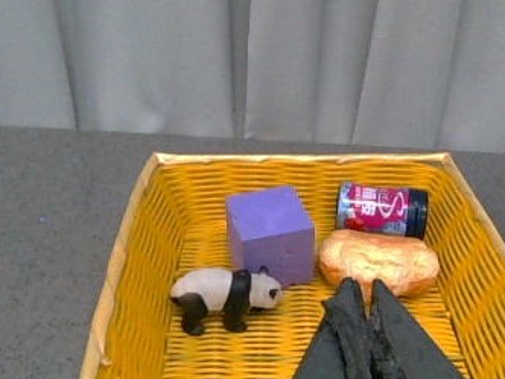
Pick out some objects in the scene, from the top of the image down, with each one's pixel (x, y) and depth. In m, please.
- purple cube: [271, 229]; 0.459 m
- bread roll: [408, 267]; 0.461 m
- panda toy: [201, 291]; 0.434 m

